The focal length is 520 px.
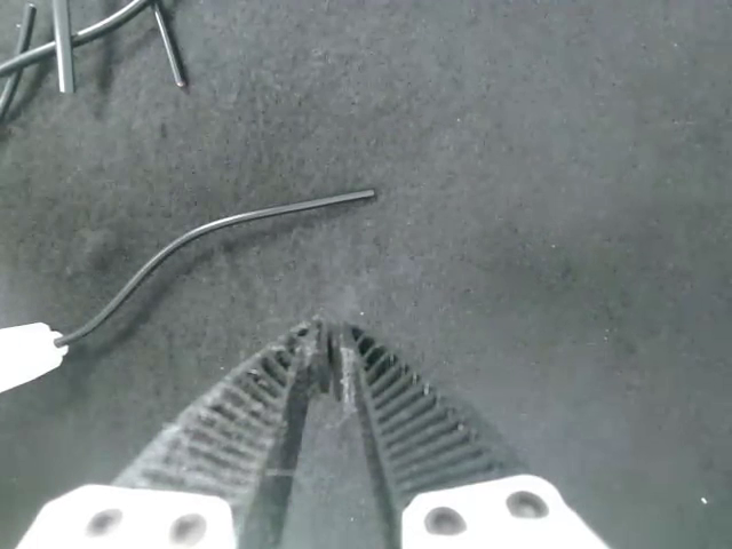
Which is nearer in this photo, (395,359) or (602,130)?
(395,359)

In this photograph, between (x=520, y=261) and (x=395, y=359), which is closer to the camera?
(x=395, y=359)

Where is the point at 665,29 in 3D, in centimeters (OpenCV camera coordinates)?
(11.3, -8.8, 19.1)

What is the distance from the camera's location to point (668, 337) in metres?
0.199

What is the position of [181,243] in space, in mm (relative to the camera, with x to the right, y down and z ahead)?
(-67, -9, 197)

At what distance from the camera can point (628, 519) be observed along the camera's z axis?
20.4 cm

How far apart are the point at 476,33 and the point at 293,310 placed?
123mm

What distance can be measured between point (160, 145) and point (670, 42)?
19.3 cm

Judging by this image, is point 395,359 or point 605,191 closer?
point 395,359

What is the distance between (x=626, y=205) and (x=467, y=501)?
0.515 ft

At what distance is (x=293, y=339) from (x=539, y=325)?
0.112 m

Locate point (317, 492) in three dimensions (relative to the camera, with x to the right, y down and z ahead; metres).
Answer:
(-0.016, 0.088, 0.203)

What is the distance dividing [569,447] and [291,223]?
13.8 centimetres

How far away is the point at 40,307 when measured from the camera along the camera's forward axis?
19.9cm

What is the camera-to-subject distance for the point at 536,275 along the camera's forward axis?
0.649ft

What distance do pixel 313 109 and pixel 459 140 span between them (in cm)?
5.5

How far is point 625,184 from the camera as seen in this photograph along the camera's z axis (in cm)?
19.5

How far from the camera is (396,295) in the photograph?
19.8 centimetres

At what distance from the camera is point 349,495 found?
0.668ft

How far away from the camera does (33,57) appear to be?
189mm

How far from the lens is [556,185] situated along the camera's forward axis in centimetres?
19.5
